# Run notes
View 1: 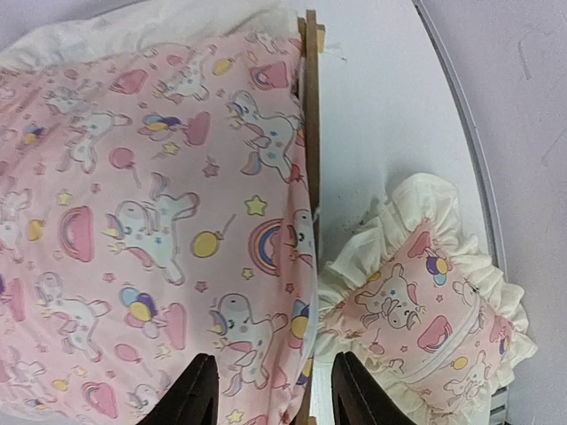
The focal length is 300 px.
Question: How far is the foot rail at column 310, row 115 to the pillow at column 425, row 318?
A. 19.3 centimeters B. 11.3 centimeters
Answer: A.

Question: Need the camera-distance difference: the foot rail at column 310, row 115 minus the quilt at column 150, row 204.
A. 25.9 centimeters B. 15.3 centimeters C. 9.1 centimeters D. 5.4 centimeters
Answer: D.

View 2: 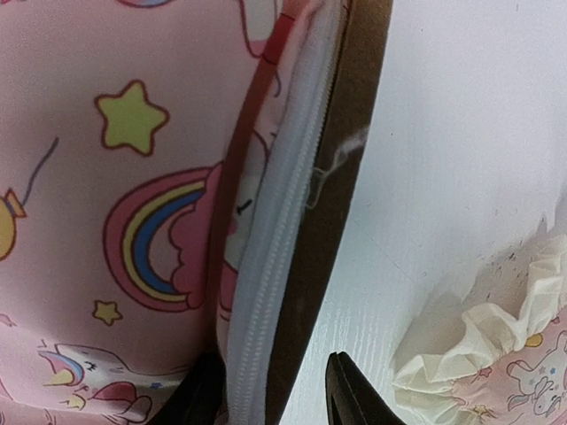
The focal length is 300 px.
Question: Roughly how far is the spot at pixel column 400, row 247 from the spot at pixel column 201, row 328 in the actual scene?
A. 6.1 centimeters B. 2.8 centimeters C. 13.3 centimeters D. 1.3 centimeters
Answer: C.

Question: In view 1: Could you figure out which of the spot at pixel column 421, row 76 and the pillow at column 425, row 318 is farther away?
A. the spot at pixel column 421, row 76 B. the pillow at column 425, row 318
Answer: A.

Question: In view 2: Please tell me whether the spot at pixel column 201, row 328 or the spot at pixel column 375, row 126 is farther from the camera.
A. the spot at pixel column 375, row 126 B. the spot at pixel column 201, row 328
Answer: A.

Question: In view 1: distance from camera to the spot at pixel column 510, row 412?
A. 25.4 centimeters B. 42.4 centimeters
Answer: A.

